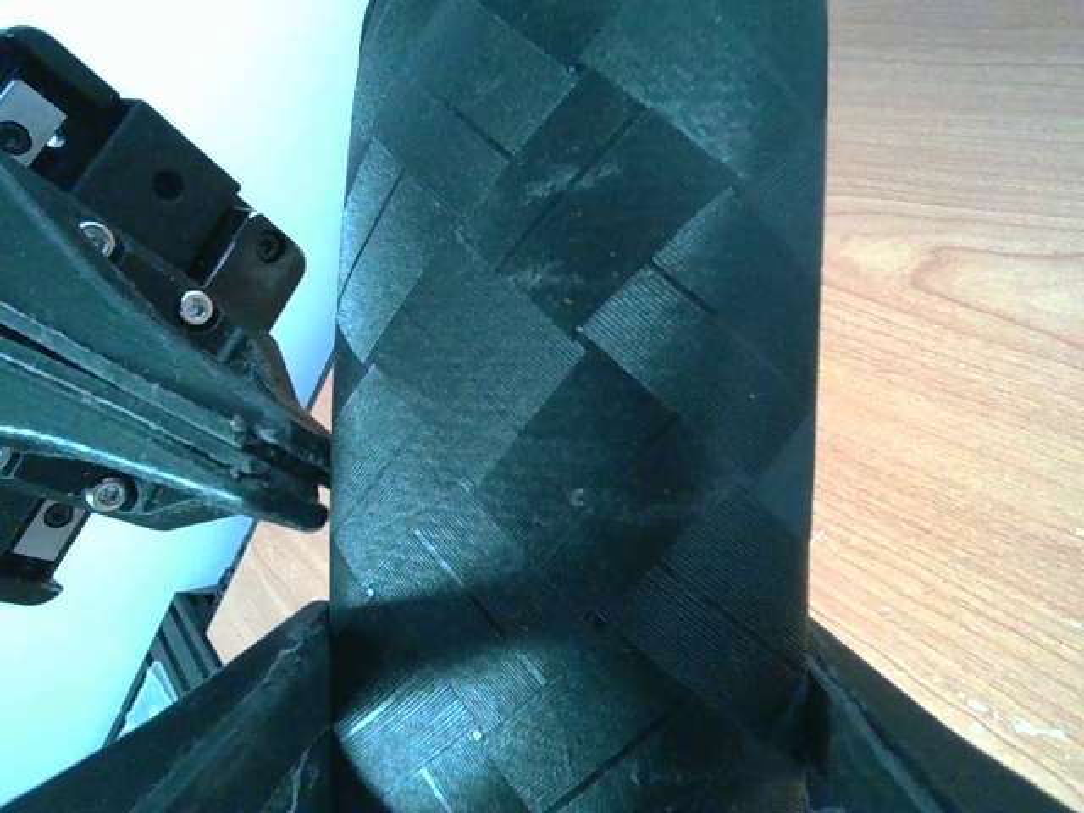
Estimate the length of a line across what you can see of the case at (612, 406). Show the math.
Actual span ≈ 5.7 cm
Endpoints: (335, 401), (816, 410)
Span in pixels = √((816 − 335)² + (410 − 401)²) = 481 px
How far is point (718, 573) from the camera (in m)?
0.069
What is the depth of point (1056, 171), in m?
0.294
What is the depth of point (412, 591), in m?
0.077
